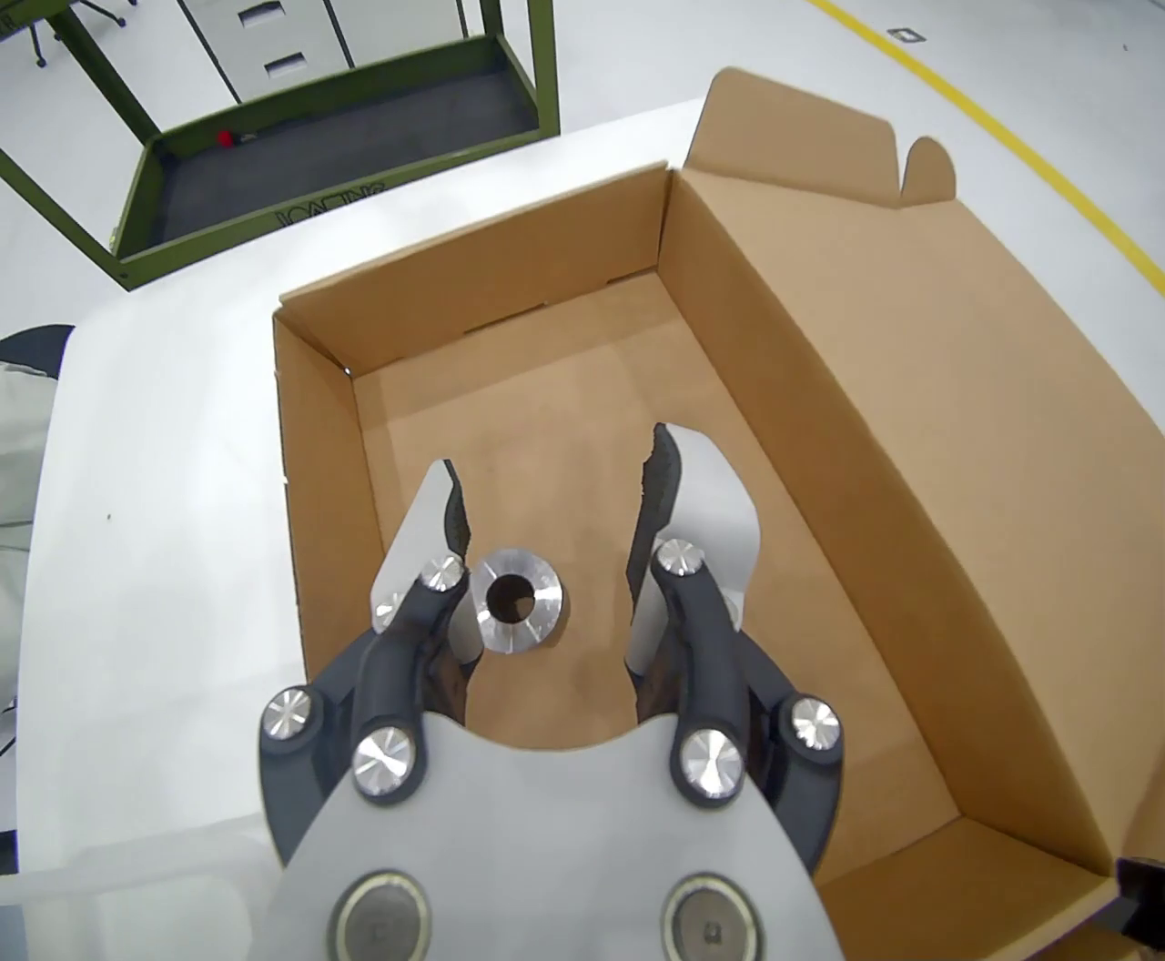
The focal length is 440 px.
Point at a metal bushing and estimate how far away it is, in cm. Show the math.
Location: (512, 601)
Edges: (505, 548), (532, 648)
Apparent size = √((532 - 505)² + (648 - 548)²) = 104 px
True size ≈ 3.7 cm
Depth = focal length · true size / apparent size = 440 · 3.7 / 104 = 15.7 cm
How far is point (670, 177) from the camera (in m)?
0.220
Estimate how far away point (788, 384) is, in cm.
18.6
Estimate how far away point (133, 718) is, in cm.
20.7
